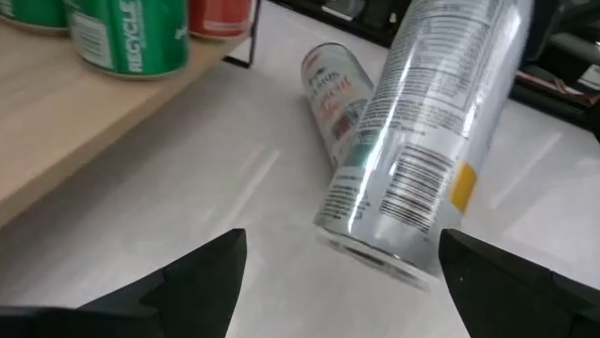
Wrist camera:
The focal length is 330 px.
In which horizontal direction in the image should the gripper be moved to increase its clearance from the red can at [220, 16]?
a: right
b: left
a
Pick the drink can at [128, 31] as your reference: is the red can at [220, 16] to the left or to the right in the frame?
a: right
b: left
a
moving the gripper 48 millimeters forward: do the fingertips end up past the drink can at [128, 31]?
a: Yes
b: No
b
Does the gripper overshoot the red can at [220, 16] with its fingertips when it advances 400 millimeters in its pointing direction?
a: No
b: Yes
b
